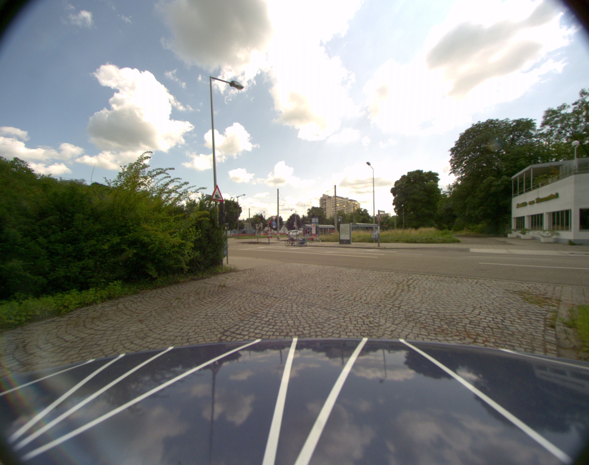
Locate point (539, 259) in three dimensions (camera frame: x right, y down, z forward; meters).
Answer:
(14.04, 1.41, 11.93)

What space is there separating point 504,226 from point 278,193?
3627 cm

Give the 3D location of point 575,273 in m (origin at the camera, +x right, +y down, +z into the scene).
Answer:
(10.14, 1.39, 7.49)

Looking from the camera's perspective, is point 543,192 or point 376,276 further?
point 543,192

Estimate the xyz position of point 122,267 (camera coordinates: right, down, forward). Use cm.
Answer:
(-473, 89, 565)

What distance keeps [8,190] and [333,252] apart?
1644 cm

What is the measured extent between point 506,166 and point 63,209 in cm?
3975

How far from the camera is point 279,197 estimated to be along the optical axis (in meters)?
43.7

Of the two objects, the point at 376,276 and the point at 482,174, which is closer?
the point at 376,276

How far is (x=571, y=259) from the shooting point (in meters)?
11.7

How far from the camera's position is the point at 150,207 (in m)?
6.42

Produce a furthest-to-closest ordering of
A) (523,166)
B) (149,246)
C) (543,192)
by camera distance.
(523,166) > (543,192) > (149,246)

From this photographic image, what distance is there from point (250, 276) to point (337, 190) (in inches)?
1174

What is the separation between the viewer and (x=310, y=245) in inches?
999

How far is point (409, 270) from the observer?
28.4 ft

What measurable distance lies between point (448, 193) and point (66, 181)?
126 m

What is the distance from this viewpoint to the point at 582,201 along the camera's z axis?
14143 millimetres

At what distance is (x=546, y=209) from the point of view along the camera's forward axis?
17.6m

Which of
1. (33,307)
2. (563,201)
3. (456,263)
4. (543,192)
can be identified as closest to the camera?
(33,307)

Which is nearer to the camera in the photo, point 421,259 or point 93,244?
point 93,244

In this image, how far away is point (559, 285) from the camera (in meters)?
6.05

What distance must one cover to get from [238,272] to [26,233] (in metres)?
5.66

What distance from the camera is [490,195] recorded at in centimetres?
2720
